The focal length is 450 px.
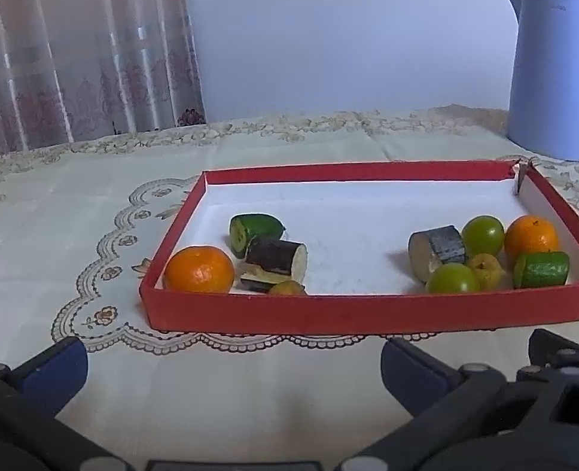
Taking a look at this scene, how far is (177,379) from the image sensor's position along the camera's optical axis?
234mm

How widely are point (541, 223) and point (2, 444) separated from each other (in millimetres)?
331

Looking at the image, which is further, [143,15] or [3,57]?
[143,15]

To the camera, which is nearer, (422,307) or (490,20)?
(422,307)

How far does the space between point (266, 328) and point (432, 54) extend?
1047mm

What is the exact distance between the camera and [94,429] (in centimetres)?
20.0

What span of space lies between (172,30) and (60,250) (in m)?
1.099

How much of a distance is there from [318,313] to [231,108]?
1196 millimetres

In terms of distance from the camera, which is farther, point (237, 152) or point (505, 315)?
point (237, 152)

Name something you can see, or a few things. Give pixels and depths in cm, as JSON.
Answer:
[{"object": "small yellowish fruit", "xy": [286, 288], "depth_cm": 26.3}]

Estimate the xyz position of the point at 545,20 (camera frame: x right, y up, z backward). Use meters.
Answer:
(0.335, 0.268, -0.451)

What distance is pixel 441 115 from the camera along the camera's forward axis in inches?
26.46

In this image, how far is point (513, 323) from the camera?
0.822ft

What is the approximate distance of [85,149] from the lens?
63.4cm

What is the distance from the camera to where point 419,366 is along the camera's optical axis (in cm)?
11.3

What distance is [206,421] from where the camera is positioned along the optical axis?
0.684ft

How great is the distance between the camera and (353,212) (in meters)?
0.387

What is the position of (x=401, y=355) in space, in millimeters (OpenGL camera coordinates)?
(33, -35, -125)
